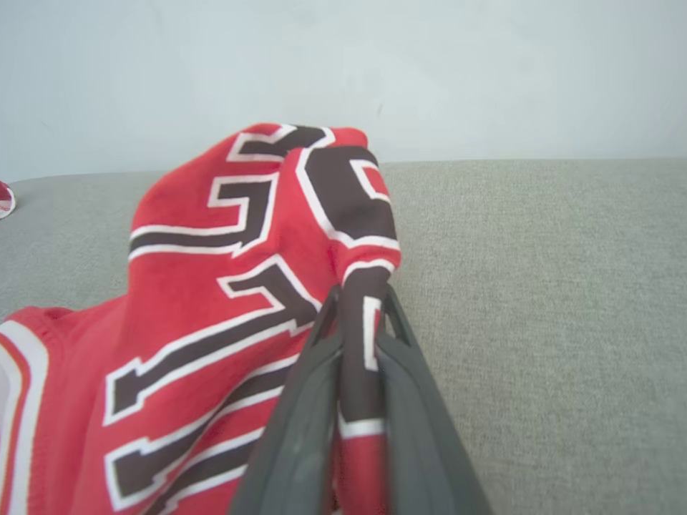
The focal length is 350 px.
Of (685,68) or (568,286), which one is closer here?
(568,286)

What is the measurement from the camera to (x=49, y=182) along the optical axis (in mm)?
469

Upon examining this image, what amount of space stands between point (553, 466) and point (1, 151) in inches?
37.95

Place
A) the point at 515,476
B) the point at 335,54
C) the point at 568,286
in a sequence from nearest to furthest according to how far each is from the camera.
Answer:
the point at 515,476
the point at 568,286
the point at 335,54

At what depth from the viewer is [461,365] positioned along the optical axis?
149 mm

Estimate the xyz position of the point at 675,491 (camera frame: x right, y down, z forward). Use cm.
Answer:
(11.4, 8.0, 9.9)

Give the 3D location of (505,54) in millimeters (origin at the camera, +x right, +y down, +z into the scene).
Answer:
(177, -222, 373)

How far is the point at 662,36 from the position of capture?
31.9 centimetres

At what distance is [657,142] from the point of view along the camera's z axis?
37.4cm

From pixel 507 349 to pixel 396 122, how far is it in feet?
1.221

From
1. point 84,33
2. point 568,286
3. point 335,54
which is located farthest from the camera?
point 84,33

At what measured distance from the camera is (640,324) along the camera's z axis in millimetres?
145

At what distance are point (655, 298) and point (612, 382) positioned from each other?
0.193 feet

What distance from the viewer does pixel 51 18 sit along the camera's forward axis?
49.8cm

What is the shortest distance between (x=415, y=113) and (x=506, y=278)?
0.320 metres

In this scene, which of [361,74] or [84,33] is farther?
[84,33]

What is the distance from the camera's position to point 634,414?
11.9 centimetres

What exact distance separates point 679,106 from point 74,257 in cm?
60.4

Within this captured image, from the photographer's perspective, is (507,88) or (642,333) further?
(507,88)

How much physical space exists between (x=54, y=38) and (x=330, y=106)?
40.6cm

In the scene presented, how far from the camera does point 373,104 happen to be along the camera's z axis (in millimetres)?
448

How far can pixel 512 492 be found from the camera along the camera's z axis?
4.36 inches

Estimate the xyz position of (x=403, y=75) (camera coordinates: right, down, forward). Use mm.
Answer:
(73, -216, 417)
